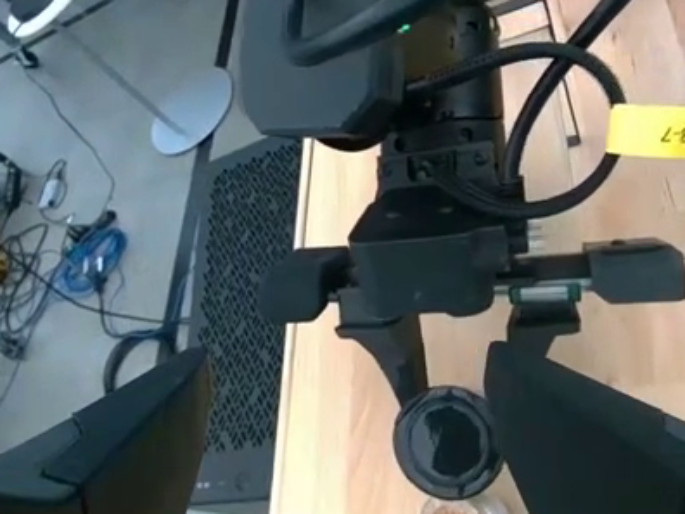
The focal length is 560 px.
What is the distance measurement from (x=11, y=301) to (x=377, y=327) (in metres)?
2.314

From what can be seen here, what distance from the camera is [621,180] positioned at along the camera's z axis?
504 mm

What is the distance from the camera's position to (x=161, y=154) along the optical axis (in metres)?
2.103

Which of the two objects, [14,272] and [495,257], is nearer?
[495,257]

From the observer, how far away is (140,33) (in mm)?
2584

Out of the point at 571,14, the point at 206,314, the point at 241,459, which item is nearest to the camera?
the point at 571,14

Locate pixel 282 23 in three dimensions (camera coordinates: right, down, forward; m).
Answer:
(-0.020, -0.077, 0.185)

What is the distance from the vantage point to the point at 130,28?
2650mm

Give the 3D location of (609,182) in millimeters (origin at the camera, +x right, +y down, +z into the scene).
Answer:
(233, -65, 508)

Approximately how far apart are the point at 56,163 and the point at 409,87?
2.630 m

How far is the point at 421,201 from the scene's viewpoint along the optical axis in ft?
0.734

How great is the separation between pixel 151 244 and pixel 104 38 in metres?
1.442

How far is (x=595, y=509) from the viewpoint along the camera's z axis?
76mm

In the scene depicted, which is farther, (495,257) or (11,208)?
(11,208)

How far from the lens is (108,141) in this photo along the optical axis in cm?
233.2

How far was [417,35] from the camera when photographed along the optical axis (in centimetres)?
20.4

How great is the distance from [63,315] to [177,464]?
6.984ft

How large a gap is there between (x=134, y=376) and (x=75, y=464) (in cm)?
175.8

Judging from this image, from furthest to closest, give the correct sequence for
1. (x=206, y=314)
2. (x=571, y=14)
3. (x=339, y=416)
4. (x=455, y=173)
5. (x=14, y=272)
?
(x=14, y=272)
(x=206, y=314)
(x=571, y=14)
(x=339, y=416)
(x=455, y=173)

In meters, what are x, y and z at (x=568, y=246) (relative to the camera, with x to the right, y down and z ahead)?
(0.195, -0.009, 0.499)

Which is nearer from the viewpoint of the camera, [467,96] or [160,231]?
[467,96]

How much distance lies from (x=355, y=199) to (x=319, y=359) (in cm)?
12.8

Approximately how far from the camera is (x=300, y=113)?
0.188m
